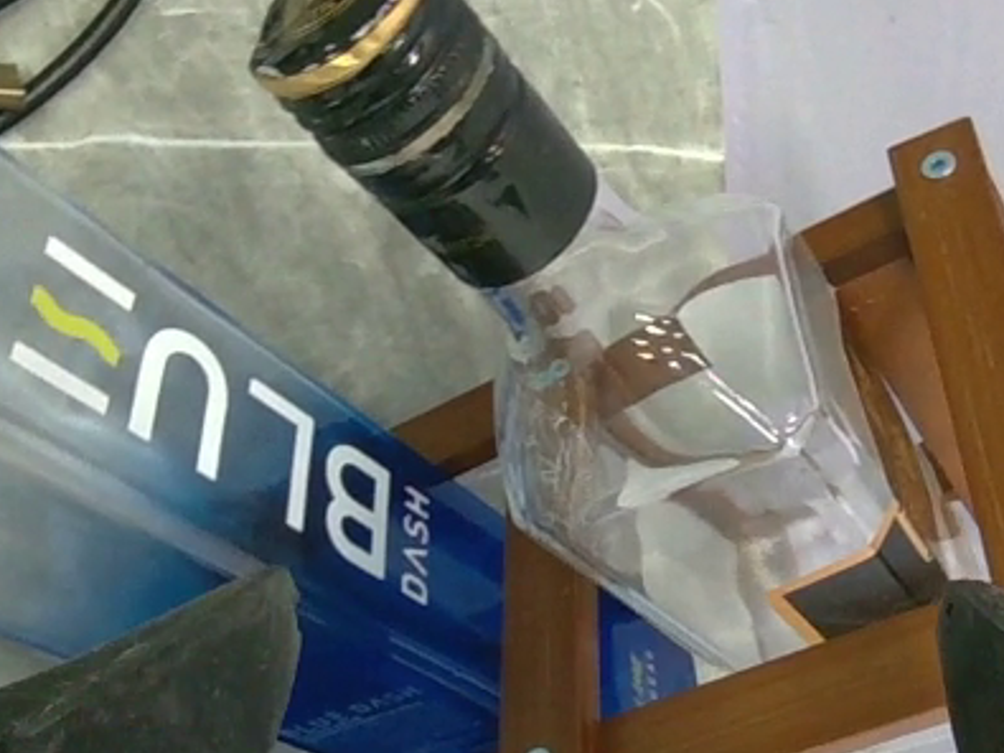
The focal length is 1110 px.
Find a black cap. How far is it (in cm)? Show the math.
Location: (382, 62)
Opposite edges: (354, 175), (502, 51)
Span in pixels = √((502 − 354)² + (175 − 51)²) = 193 px
Real span ≈ 2.7 cm
Distance = focal length × real span / span in pixels = 1110 × 2.7 / 193 = 15.5 cm
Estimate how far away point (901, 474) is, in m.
0.232
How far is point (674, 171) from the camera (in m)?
0.402
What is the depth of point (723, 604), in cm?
23.0
